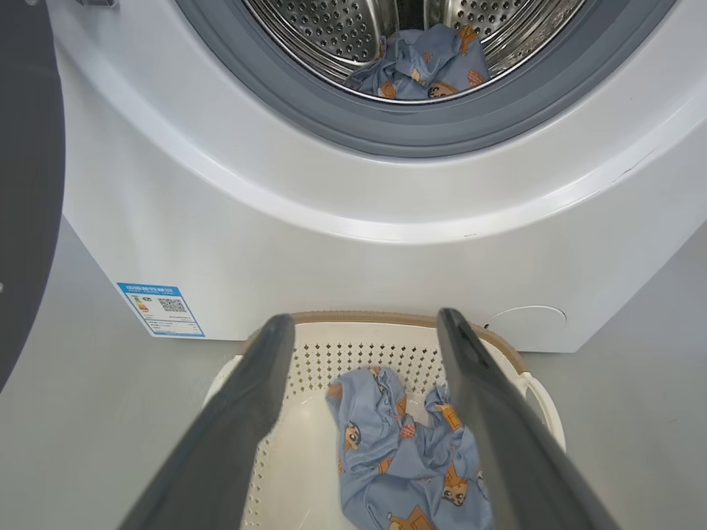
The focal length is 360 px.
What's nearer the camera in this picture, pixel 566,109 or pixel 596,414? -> pixel 566,109
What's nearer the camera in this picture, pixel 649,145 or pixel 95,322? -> pixel 649,145
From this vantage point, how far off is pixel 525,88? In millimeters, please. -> 253
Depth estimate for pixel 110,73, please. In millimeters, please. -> 241
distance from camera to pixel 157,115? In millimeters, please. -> 265
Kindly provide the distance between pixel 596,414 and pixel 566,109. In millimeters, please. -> 404
